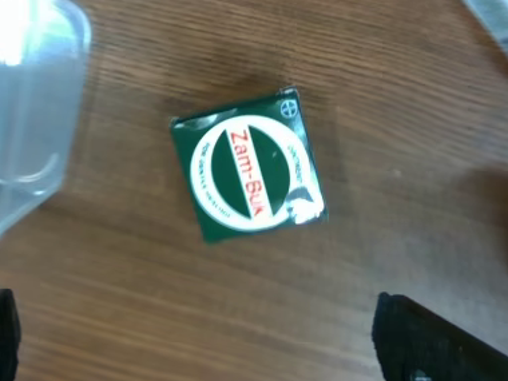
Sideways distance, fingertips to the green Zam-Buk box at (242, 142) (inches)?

0.6 in right

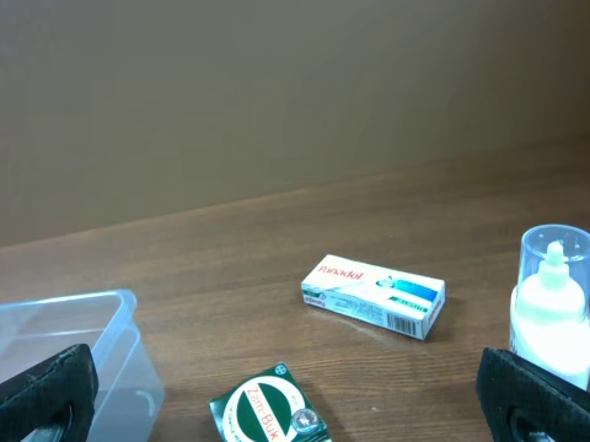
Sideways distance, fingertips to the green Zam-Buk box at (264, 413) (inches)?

0.9 in left

